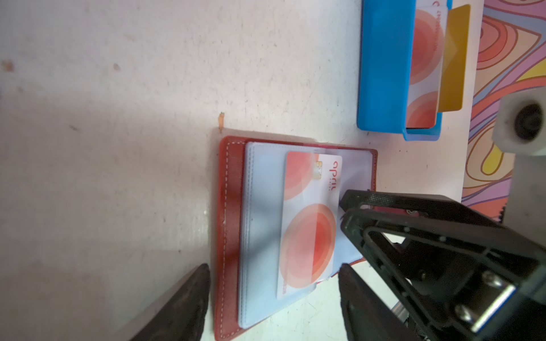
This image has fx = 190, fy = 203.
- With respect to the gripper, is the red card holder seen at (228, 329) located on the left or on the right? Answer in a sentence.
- Relative to the end effector, the red card holder seen at (228, 329) falls on the left.
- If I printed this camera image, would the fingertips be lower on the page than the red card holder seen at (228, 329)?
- No.
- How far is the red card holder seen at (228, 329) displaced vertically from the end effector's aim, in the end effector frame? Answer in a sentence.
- Relative to where the jaws point in the wrist view, the red card holder seen at (228, 329) is 30 mm down.
